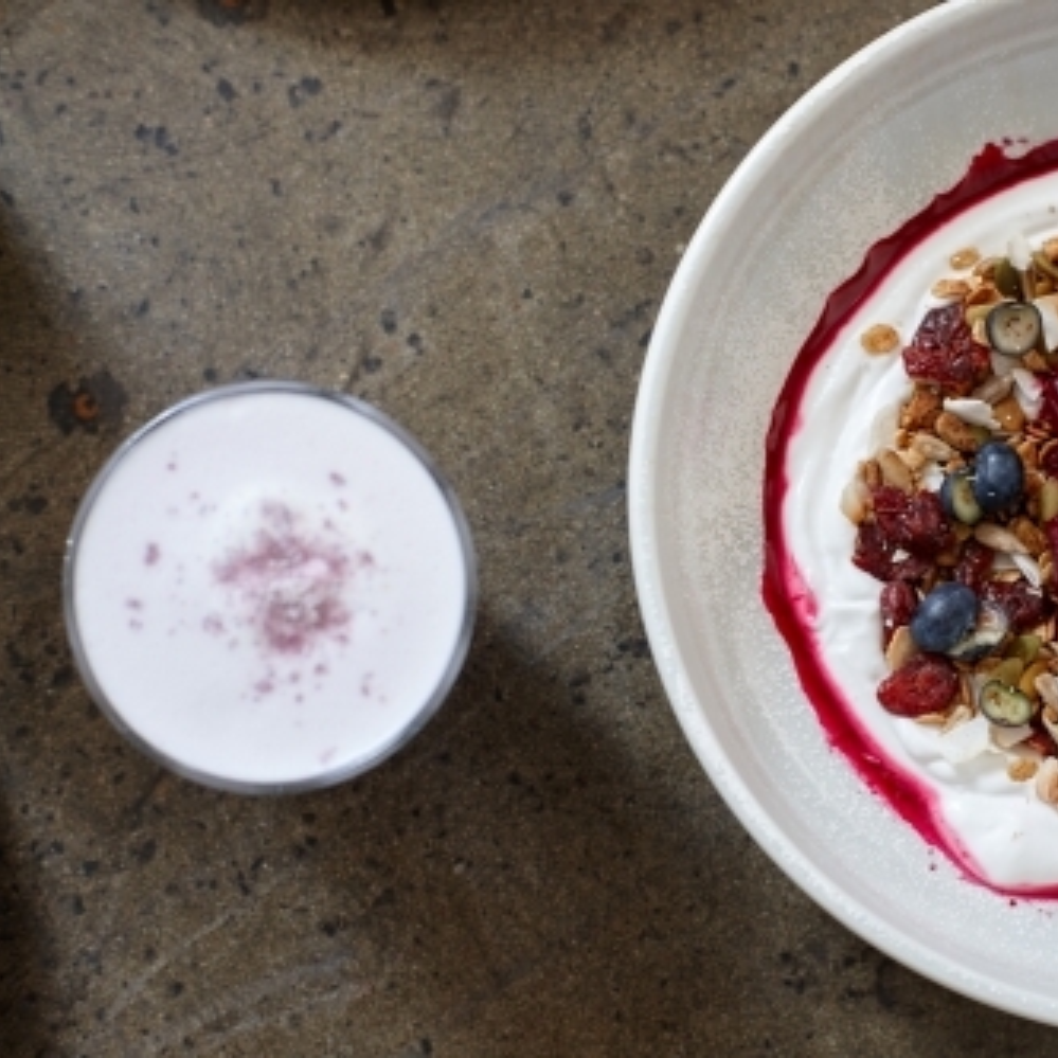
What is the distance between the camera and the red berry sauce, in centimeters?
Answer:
about 51.7 cm
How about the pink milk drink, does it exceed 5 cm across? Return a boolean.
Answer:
true
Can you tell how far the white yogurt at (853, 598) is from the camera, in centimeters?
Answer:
about 51.4 cm
